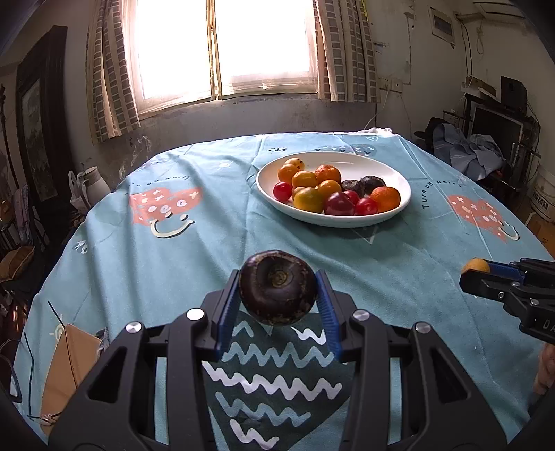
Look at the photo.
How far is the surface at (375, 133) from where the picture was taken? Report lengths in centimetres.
About 67.7cm.
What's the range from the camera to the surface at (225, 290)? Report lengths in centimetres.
About 9.7cm.
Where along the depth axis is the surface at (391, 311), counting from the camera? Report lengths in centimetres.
About 16.6cm.
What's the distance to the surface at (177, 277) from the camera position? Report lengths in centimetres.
About 21.7cm.
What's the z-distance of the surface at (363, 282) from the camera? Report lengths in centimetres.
About 19.8cm.
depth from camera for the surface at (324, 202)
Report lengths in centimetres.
About 27.0cm.
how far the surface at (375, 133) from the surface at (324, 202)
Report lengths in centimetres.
About 58.4cm.
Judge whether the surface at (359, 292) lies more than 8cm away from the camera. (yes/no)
Yes.
